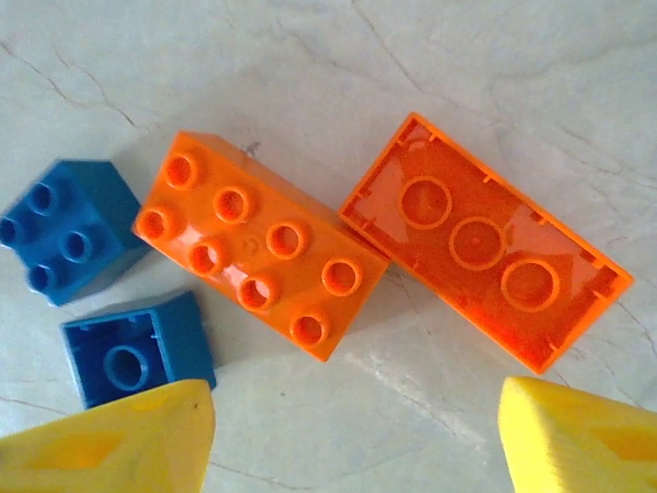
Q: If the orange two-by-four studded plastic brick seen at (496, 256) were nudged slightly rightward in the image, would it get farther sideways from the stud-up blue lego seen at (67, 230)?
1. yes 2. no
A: 1
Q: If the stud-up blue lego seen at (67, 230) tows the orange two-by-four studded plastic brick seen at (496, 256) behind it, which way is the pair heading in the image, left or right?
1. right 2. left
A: 2
